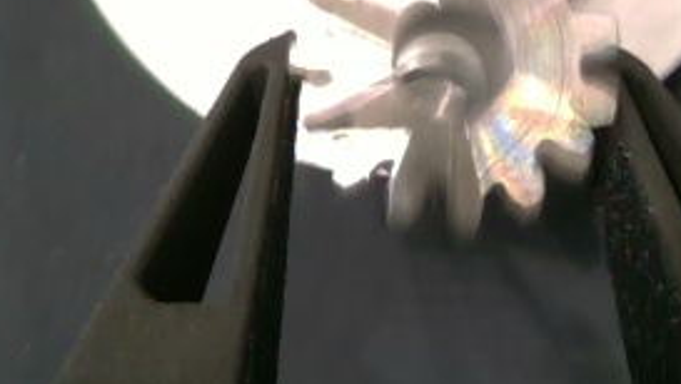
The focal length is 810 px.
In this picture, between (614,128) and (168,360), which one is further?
(614,128)

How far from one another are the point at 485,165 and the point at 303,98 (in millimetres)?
25

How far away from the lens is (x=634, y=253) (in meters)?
0.10

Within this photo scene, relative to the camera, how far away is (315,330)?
0.574 feet

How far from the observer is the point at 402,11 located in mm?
102

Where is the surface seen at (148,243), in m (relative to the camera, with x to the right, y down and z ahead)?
(-0.019, 0.005, 0.085)

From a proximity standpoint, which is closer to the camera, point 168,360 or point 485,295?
point 168,360

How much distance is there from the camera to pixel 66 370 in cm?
7.4

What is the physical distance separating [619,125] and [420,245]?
72mm

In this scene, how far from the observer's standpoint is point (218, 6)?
0.507 ft

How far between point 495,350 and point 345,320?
0.03 m

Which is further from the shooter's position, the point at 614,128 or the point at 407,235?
the point at 407,235

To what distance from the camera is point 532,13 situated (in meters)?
0.10

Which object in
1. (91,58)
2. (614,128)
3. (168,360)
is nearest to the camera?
(168,360)

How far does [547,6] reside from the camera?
102 millimetres

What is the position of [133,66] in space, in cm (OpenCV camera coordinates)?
(-4.2, -2.6, 16.6)

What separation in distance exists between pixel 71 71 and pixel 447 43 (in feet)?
0.32

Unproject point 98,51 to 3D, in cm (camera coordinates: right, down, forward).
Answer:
(-5.0, -2.9, 16.7)

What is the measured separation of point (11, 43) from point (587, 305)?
0.13 m

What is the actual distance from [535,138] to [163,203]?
1.83 inches

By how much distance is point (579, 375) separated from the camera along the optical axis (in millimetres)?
169

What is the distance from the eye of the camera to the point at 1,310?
18.3 cm

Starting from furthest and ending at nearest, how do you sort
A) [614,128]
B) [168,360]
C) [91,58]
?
[91,58] → [614,128] → [168,360]
